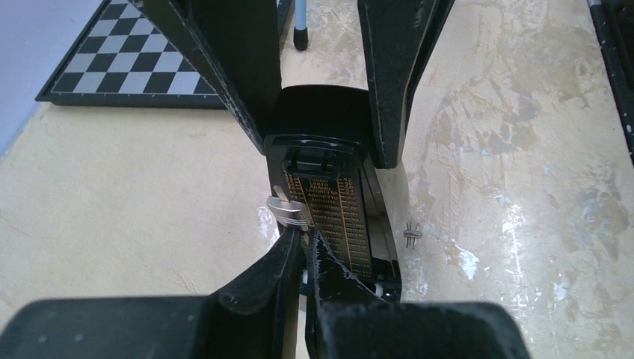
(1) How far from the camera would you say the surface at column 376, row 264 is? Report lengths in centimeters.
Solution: 17.5 centimeters from the camera.
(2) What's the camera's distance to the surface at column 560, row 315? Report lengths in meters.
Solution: 0.241 meters from the camera.
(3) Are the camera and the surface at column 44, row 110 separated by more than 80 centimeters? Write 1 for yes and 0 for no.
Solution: 0
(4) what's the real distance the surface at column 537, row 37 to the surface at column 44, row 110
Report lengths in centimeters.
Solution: roughly 64.1 centimeters
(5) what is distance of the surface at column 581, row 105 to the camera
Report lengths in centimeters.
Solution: 31.9 centimeters from the camera.
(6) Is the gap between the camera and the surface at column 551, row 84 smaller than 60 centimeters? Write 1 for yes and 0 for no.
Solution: 1
